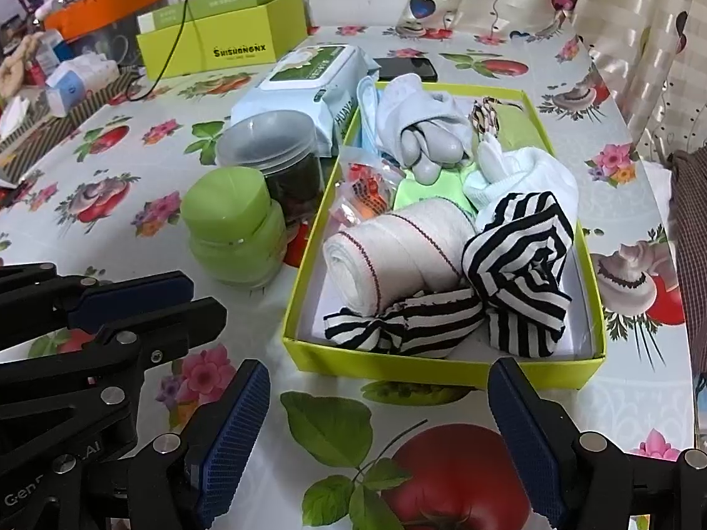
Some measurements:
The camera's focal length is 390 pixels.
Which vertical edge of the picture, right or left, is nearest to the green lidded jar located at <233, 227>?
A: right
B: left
B
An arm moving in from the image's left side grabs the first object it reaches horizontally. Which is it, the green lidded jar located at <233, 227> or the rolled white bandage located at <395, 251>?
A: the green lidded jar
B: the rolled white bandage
A
